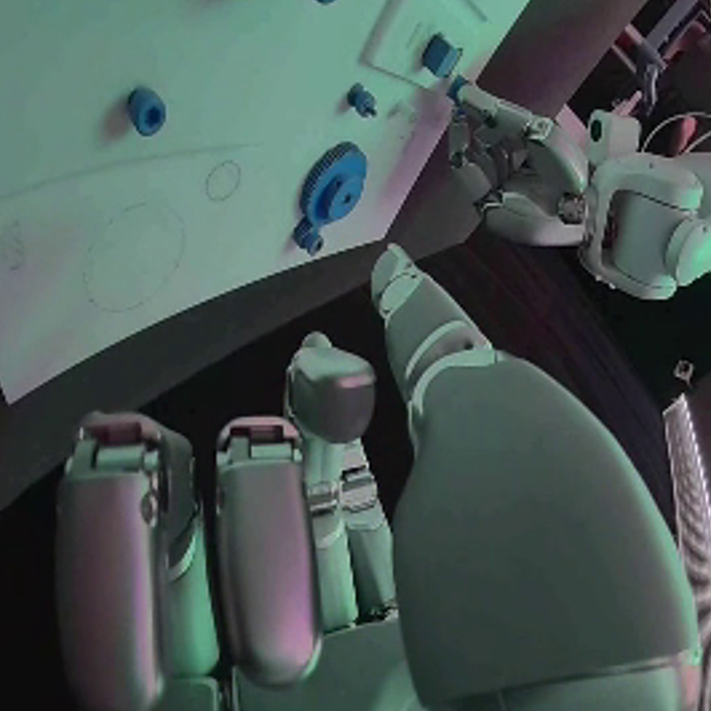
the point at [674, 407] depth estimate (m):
1.689
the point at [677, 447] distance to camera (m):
1.449
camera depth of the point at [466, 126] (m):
0.303
